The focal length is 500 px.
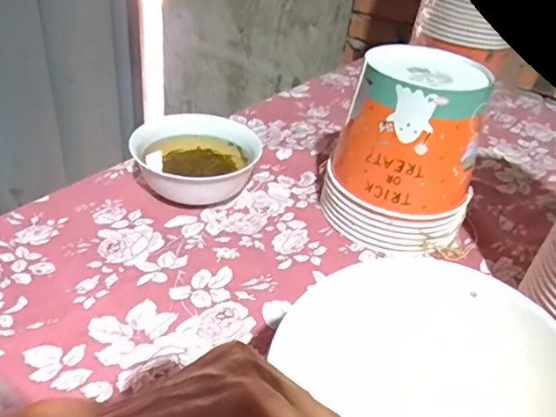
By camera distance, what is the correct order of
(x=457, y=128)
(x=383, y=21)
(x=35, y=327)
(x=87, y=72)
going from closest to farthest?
(x=35, y=327) < (x=457, y=128) < (x=383, y=21) < (x=87, y=72)

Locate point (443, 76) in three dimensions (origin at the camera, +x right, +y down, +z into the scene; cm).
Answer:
(17.2, -13.6, 51.6)

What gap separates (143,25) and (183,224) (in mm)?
994

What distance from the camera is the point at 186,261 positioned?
0.505 metres

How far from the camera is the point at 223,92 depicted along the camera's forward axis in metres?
1.325

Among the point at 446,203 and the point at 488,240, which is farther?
the point at 488,240

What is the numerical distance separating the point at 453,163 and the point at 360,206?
105 mm

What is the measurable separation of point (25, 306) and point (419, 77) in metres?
0.434

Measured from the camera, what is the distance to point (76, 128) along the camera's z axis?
1423 millimetres

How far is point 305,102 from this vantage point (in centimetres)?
85.1

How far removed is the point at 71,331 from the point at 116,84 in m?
1.149

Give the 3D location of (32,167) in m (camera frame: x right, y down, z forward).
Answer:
(-0.688, -0.114, 1.394)

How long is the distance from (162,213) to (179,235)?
0.138 feet

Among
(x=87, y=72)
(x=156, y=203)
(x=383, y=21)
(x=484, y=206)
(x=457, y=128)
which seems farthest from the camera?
(x=87, y=72)

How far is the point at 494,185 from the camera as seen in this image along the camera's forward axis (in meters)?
0.694

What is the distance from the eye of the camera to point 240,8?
1.168m

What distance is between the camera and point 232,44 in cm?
122.4

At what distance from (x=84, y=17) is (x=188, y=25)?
26.2 centimetres

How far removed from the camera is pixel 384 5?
113.2 centimetres

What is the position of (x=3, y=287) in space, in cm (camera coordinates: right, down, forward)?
(-25.1, 7.2, 45.5)

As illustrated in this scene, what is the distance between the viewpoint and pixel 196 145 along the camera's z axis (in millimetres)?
618

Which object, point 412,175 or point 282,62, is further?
point 282,62
